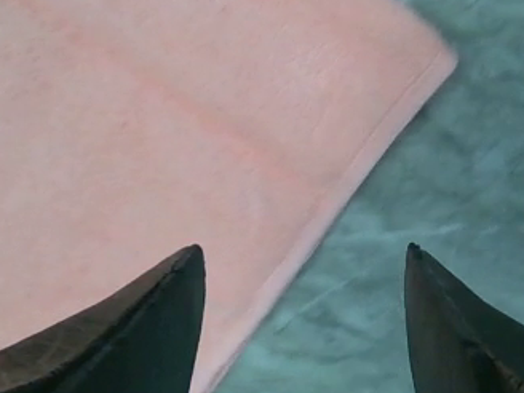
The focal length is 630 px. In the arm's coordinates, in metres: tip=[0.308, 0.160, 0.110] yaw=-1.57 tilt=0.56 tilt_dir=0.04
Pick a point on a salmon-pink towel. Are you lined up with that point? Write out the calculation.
Salmon-pink towel: pixel (85, 63)
Where the gripper would land: (319, 153)
Offset right in the picture ≈ -0.083 m
Offset up in the picture ≈ 0.035 m
Picture right, in the arm's axes = (cos(yaw), sin(yaw)) = (cos(-1.57), sin(-1.57)) = (0.001, -1.000)
Picture up, in the arm's axes = (-sin(yaw), cos(yaw)) = (1.000, 0.001)
Move = offset right × picture right + offset up × picture up = -0.083 × (0.001, -1.000) + 0.035 × (1.000, 0.001) = (0.035, 0.083) m
Target = tip + move = (0.308, 0.160) + (0.035, 0.083) = (0.343, 0.243) m
Length of the move = √(0.035² + 0.083²) = 0.090 m
Lined up (within 0.02 m)? 0.090 ≥ 0.02, so no
